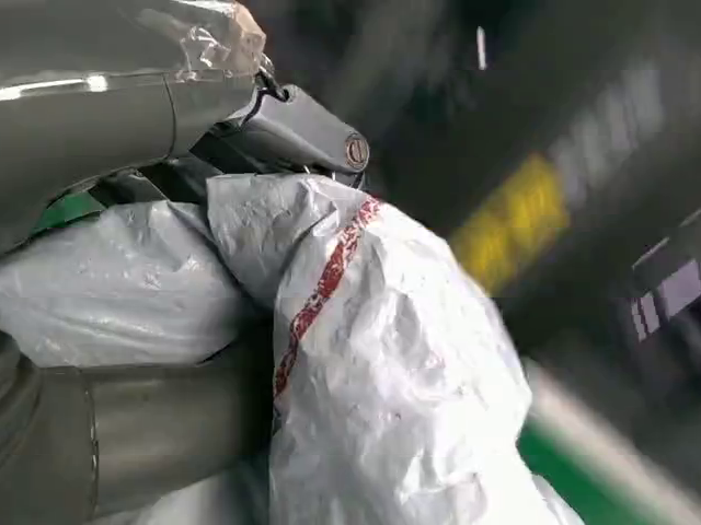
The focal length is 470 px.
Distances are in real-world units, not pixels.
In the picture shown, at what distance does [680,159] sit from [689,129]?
0.013 meters

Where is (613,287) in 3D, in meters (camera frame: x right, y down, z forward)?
(0.136, 0.013, 0.249)

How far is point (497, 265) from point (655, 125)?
0.096 metres

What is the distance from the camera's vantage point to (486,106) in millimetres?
235

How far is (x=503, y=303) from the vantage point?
0.263 m

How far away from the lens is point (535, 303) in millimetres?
260

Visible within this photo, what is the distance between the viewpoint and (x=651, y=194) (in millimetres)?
231

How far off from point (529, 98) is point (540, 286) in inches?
3.80

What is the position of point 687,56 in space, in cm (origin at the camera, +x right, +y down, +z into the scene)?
(14.7, -9.0, 21.1)

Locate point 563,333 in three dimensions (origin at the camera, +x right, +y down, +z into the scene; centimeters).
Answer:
(11.6, 3.9, 26.2)

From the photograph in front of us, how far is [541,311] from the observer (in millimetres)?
260

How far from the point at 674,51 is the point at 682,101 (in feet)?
0.072

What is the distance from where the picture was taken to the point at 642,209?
0.234m

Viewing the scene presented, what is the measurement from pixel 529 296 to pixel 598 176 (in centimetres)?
7.0

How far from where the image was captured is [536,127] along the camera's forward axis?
0.762 feet

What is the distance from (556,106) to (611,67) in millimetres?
27

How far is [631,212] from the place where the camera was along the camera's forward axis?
236mm

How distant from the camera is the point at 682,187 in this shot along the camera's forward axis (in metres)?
0.228
